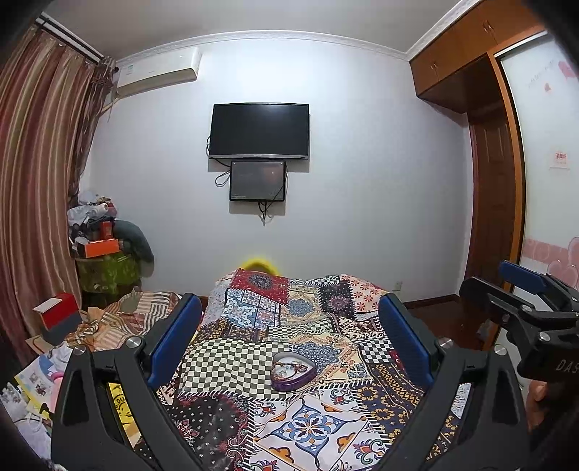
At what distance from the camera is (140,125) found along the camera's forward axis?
144.4 centimetres

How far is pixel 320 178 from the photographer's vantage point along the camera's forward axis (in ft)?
5.348

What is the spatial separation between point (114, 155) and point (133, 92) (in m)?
0.643

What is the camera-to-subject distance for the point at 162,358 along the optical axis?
0.071 m

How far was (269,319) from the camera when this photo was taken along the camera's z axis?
2.456ft

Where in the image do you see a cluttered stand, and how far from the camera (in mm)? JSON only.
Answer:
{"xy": [105, 261], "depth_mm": 1136}

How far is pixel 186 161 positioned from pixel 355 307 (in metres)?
1.534

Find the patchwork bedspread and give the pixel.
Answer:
(308, 431)

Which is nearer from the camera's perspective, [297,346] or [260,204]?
[297,346]

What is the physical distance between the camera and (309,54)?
1463 millimetres

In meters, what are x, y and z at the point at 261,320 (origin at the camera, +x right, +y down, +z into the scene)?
(-0.099, 0.302, 0.727)

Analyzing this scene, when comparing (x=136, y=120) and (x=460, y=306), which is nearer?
(x=136, y=120)

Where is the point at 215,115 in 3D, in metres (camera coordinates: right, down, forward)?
(-0.556, -0.879, 1.434)

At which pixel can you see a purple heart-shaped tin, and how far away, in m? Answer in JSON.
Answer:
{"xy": [292, 371], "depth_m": 0.412}

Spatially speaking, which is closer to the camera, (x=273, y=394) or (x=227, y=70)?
(x=273, y=394)

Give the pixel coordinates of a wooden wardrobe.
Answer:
(496, 174)

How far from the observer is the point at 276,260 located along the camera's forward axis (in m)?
1.702

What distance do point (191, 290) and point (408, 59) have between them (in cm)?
299.8

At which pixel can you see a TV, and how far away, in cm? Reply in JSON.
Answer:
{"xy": [260, 130], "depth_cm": 147.9}

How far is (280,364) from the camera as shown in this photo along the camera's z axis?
43.1 centimetres

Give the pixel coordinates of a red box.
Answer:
(58, 312)

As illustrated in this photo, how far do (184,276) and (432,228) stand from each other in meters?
2.232

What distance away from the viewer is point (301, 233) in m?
1.683
